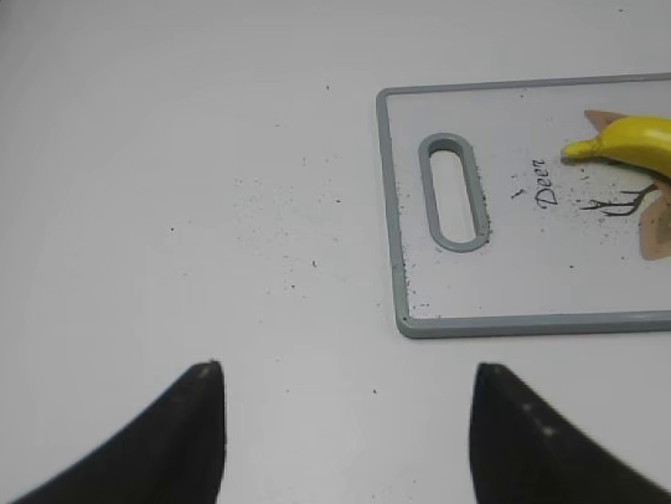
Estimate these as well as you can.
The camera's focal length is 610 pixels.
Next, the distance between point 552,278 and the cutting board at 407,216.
The direct distance between point 552,278 and the cutting board at 407,216 works out to 10.3 cm.
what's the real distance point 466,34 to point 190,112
The distance separating point 466,34 and point 190,112 is roughly 25.4 cm.
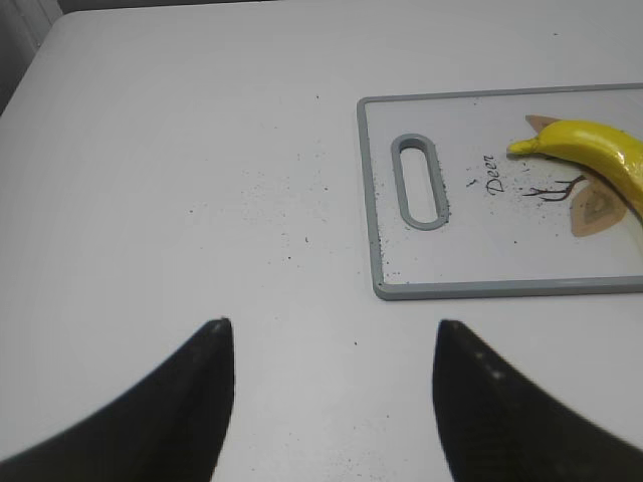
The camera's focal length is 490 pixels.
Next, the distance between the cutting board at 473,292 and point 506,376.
The direct distance between the cutting board at 473,292 and point 506,376 works out to 28.6 cm.
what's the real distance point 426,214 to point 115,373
The distance separating point 426,214 and point 115,373 is roughly 26.5 cm.
